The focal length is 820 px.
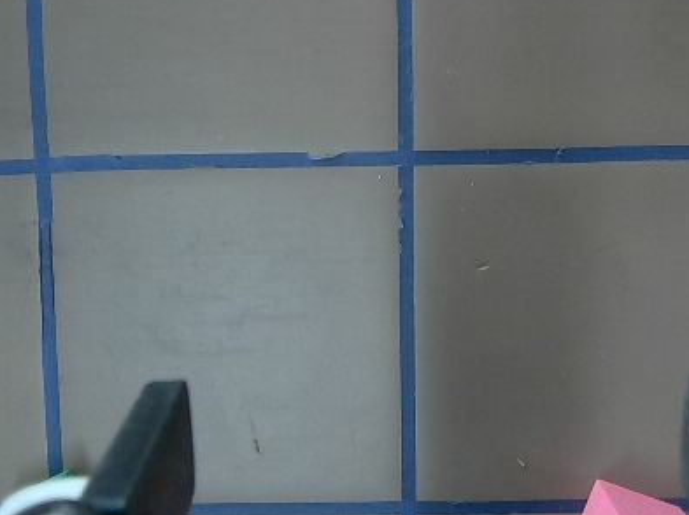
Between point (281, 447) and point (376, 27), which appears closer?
point (376, 27)

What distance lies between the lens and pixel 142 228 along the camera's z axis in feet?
1.78

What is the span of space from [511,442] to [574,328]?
87mm

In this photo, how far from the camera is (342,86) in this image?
0.52 m

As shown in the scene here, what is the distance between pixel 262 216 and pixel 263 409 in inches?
5.08

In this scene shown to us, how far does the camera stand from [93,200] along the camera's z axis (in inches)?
21.36

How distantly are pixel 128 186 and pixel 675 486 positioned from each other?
0.41 m

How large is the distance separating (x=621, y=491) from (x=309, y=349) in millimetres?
225

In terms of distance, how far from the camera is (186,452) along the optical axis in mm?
145

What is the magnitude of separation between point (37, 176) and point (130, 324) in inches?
4.52

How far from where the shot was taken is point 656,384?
541 mm

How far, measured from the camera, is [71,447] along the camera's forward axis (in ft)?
1.86

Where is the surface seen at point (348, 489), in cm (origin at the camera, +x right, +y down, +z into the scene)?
(0.3, 15.5, 56.3)

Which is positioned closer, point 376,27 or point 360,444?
point 376,27

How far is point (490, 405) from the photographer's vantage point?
1.800 feet

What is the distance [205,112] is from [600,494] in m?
0.36

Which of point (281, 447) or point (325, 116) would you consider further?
point (281, 447)

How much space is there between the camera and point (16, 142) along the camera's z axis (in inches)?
21.23

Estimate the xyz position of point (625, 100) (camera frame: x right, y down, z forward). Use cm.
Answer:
(18.0, -10.1, 51.4)

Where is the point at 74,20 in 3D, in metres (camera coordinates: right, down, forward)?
(-0.174, -0.153, 0.525)

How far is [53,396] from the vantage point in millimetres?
564
